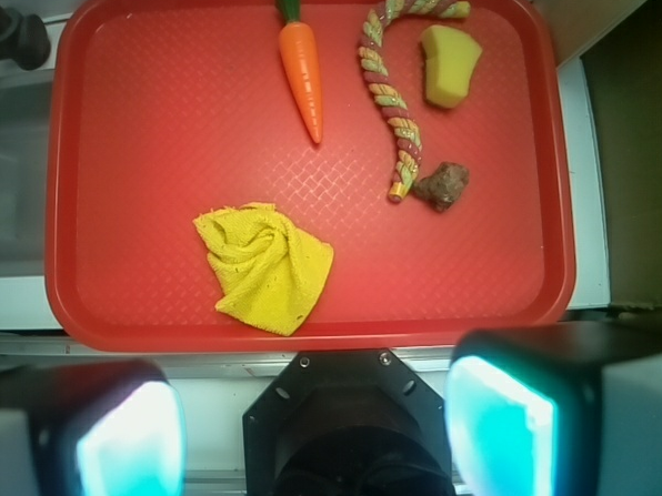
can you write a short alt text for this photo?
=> a robot gripper's view of a red tray holding a few small colorful objects.
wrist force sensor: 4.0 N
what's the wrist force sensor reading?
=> the wrist force sensor reads 4.0 N.
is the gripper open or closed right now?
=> it's open, with its two fingers spread wide apart.
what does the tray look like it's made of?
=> hard, textured plastic
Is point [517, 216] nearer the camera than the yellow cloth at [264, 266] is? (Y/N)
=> N
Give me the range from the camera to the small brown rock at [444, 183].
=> 27.2 cm
